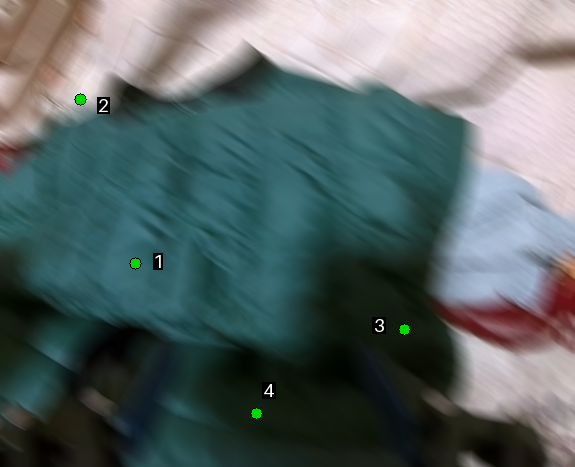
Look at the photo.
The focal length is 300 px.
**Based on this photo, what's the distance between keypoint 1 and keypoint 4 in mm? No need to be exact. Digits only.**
104

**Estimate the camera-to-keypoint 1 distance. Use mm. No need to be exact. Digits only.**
151

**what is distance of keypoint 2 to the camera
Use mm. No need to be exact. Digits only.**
279

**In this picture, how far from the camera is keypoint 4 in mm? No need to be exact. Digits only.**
131

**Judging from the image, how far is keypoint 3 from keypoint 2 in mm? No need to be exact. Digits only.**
408

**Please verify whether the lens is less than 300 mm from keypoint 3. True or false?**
True

